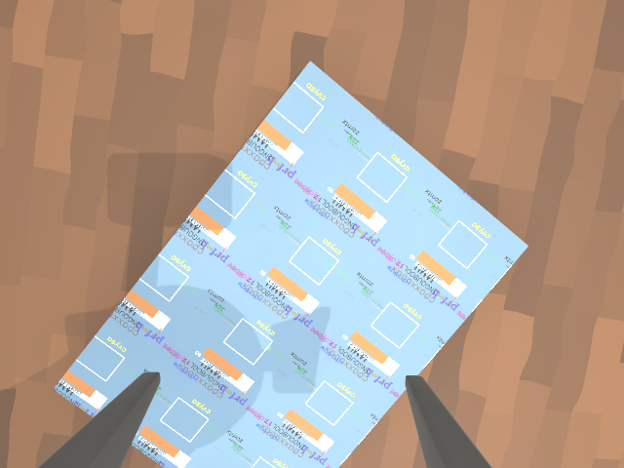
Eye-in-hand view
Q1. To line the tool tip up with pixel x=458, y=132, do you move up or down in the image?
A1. Up.

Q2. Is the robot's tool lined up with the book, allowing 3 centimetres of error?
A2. Yes.

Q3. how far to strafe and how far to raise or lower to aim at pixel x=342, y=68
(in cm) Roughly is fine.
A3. Right: 3 centimetres and up: 11 centimetres.

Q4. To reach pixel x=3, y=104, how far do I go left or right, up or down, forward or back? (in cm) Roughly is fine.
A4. Left: 17 centimetres, up: 9 centimetres and forward: 13 centimetres.

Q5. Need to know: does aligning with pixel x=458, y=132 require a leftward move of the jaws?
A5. No.

